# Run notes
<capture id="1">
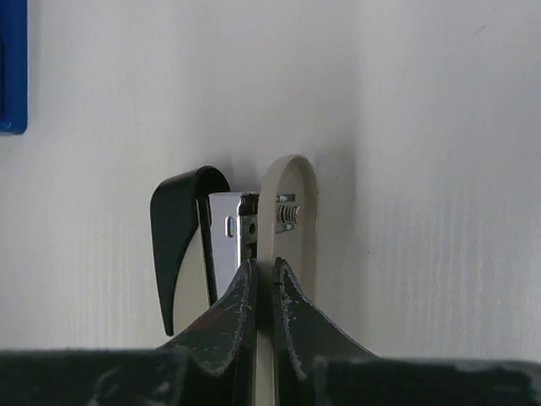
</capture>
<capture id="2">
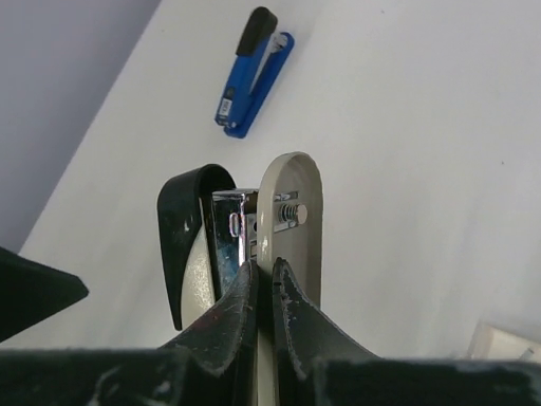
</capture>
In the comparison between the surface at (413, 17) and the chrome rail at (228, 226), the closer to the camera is the chrome rail at (228, 226).
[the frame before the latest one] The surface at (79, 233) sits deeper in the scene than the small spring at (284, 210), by 6.7 cm.
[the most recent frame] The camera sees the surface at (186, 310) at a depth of 16.1 cm.
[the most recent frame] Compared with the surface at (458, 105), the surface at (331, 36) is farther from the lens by 11.0 cm.
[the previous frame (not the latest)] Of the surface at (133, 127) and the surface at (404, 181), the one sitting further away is the surface at (133, 127).
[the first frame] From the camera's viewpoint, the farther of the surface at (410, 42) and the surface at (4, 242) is the surface at (4, 242).
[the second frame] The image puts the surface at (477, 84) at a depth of 39.5 cm.
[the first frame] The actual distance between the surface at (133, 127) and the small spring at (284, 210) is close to 9.6 cm.
